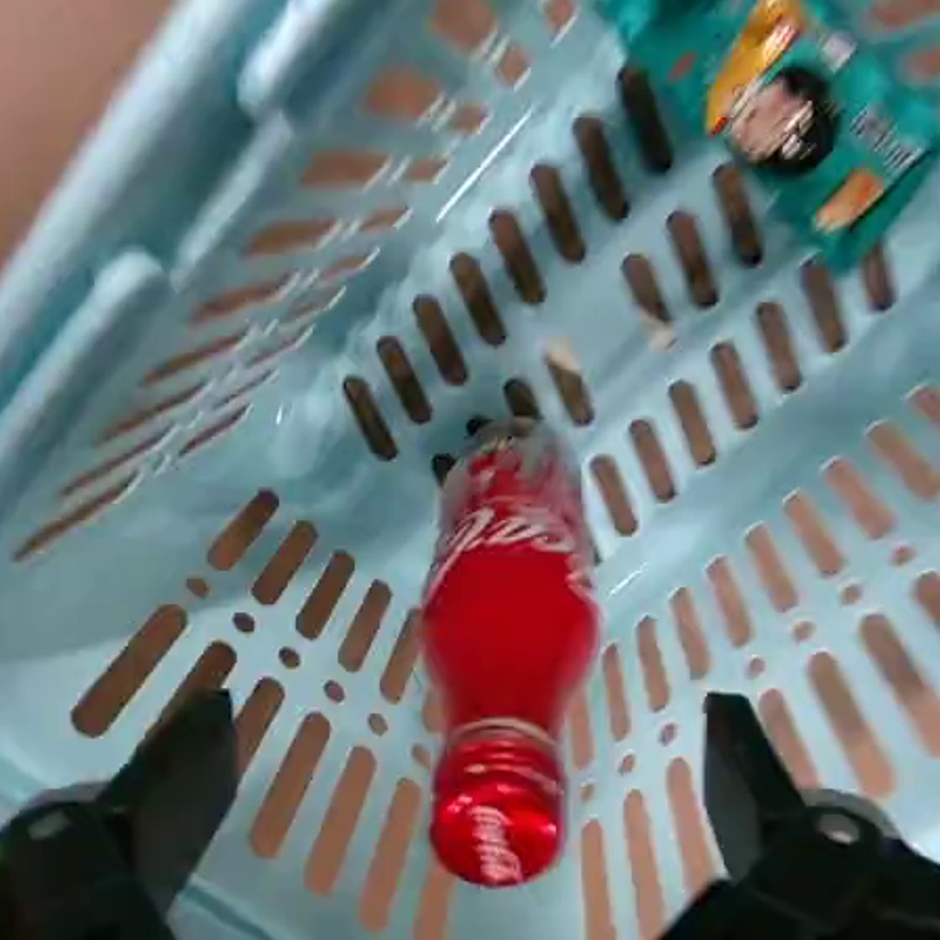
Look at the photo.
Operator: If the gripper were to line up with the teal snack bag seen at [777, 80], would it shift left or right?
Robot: right
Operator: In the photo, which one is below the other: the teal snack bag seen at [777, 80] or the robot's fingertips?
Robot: The robot's fingertips.
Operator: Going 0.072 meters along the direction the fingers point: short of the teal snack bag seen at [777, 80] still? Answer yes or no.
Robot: Yes.
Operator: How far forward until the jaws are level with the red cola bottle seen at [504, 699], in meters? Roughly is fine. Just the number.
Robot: 0.02
